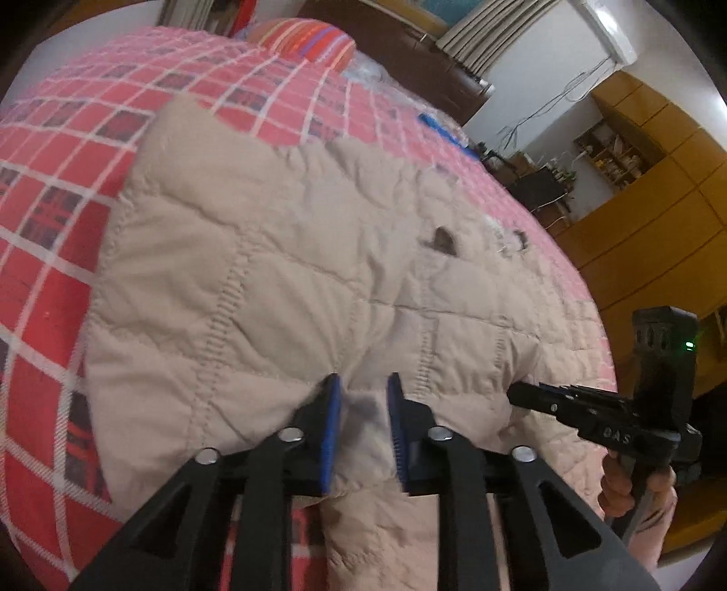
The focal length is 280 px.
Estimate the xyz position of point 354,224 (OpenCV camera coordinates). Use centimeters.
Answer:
(-0.6, -5.5, 18.0)

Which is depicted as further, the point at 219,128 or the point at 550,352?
the point at 550,352

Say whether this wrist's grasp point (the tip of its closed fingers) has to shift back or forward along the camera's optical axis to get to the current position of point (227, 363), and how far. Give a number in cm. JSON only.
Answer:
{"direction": "back", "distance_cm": 2.3}

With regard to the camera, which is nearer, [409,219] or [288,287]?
[288,287]

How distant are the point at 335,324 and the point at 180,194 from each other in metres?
0.119

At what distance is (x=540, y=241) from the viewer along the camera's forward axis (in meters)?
0.503

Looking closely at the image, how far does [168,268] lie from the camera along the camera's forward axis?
10.8 cm

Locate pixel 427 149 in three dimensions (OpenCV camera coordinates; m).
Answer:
(0.094, -0.229, 0.348)

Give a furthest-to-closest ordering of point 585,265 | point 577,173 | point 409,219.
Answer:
point 577,173, point 585,265, point 409,219

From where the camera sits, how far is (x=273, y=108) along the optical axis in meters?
0.206

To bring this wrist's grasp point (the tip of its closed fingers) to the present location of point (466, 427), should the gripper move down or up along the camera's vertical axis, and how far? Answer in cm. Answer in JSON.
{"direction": "down", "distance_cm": 4.2}

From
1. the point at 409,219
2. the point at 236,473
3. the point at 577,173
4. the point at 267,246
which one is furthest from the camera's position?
the point at 577,173

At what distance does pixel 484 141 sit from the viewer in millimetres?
2205

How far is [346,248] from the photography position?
0.167m

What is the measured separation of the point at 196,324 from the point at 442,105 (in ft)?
8.584

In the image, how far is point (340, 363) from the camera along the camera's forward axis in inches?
5.36

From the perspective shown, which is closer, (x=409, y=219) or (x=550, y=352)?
(x=409, y=219)

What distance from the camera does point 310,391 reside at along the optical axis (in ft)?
0.403

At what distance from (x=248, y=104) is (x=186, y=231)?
165mm

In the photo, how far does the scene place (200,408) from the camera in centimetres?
9.3

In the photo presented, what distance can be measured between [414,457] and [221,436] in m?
0.076

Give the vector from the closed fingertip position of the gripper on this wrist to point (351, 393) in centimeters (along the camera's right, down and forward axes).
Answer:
(-0.5, 0.8, 0.1)

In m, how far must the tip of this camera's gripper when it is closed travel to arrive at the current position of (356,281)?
0.058

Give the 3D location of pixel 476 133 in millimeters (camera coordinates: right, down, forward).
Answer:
(1113, -1692, 2152)

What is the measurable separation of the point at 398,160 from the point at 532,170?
2.591 meters

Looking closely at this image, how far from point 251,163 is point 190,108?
88 millimetres

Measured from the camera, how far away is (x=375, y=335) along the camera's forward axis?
6.03 inches
